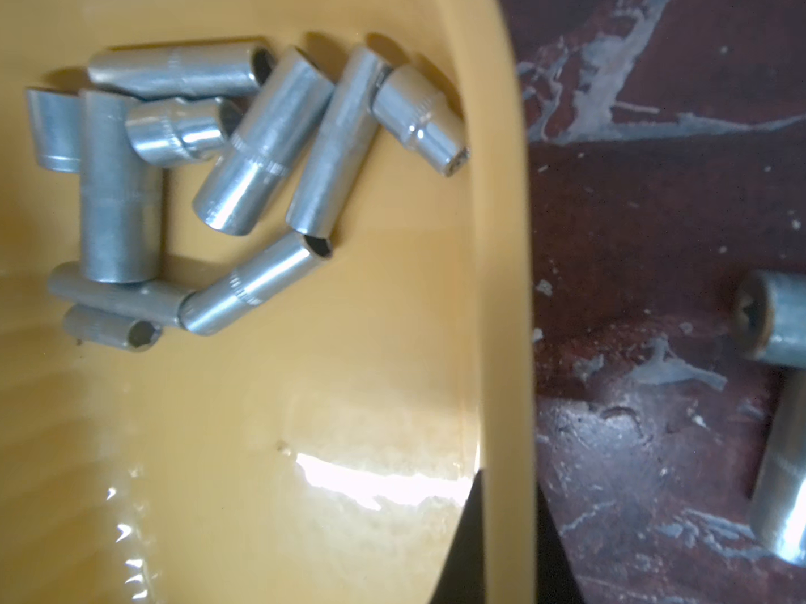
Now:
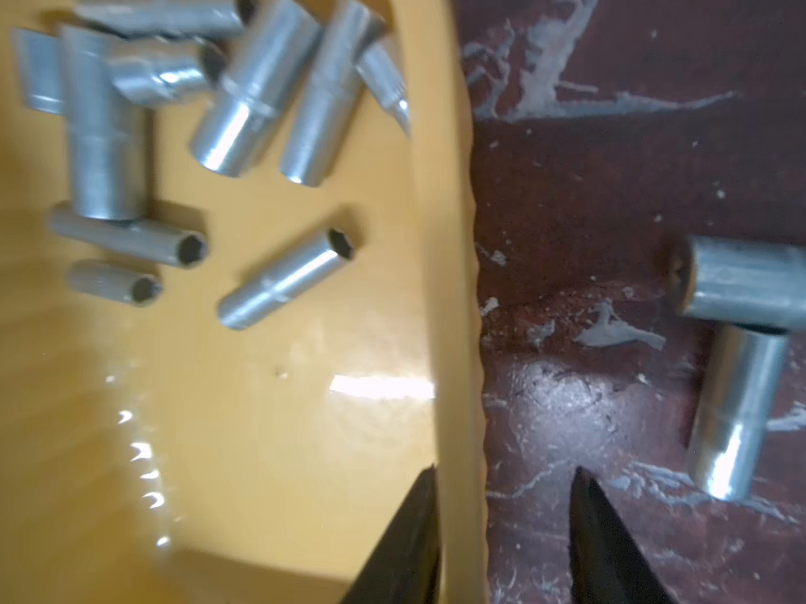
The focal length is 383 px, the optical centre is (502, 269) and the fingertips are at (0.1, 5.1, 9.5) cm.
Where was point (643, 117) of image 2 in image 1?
[708, 139]
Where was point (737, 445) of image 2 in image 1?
out of view
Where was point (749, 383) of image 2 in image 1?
out of view
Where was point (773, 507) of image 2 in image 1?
out of view
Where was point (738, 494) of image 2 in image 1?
out of view
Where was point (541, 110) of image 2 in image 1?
[594, 133]
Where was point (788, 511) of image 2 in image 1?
out of view
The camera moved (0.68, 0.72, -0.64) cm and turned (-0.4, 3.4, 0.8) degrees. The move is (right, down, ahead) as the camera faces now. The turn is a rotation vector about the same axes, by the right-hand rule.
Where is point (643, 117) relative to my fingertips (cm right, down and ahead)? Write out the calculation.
In image 1: (708, 139)
Lens distortion: small
With the camera's turn undone = (708, 139) rotated by (0.4, -3.4, -0.8) degrees = (678, 137)
Disparity in x = 678 − 643 = 35 px
Pixels from centre = 678 − 502 = 176 px
Depth = (focal length × move right − pixels from centre × move ahead) / disparity = (383 × 0.68 − 176 × (-0.64)) / 35 = (260.44 − (-112.64)) / 35 = 373.08 / 35 = 10.7 cm
Right of the camera ≈ 3.9 cm
Down from the camera ≈ -4.0 cm
Offset = (right, down, depth) − fingertips = (3.9, -4.0, 10.7) − (0.1, 5.1, 9.5) = (3.8, -9.1, 1.2) cm
Between the fingers? no
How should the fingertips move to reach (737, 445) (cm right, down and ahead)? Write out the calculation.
In image 1: out of view, so can't triangulate
Estimated depth ≈ 10.5 cm
Right of the camera ≈ 6.5 cm
Down from the camera ≈ 4.5 cm
Offset = (right, down, depth) − fingertips = (6.5, 4.5, 10.5) − (0.1, 5.1, 9.5) = (6.4, -0.6, 1.0) cm
Between the fingers? no
